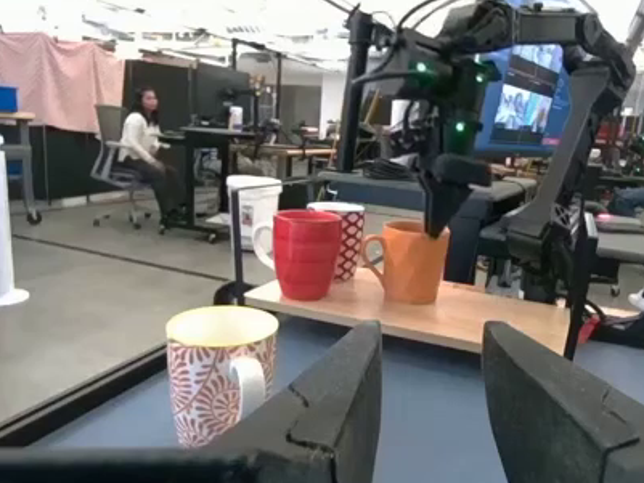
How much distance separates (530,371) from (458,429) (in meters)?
0.42

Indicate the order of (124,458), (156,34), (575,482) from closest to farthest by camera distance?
(124,458), (575,482), (156,34)

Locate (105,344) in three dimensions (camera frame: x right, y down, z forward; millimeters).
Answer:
(-1055, 508, 2691)

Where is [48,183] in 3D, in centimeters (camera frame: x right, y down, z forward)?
(-245.3, -52.1, 505.2)

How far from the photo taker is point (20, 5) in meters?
4.97

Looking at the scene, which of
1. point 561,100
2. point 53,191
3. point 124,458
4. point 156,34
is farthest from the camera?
point 156,34

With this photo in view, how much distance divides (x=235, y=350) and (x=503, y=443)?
0.31m

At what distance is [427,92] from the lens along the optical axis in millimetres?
584

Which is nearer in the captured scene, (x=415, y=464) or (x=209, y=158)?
(x=415, y=464)

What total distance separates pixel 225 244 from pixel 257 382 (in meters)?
4.44

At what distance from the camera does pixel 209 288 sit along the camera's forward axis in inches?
140.15

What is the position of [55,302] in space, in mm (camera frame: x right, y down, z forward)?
(-1536, 358, 3221)

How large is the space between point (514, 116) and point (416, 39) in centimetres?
66.7

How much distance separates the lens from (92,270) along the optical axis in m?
3.87

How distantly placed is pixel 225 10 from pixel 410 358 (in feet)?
18.30

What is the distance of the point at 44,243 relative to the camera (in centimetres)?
457.3

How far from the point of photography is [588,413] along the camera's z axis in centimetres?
6.3

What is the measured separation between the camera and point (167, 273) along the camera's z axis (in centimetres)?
384.4

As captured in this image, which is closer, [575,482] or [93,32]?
[575,482]

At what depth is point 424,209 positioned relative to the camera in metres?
0.64

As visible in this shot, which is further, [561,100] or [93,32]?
[93,32]

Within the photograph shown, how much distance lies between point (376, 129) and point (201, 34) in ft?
15.39

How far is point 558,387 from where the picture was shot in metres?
0.07
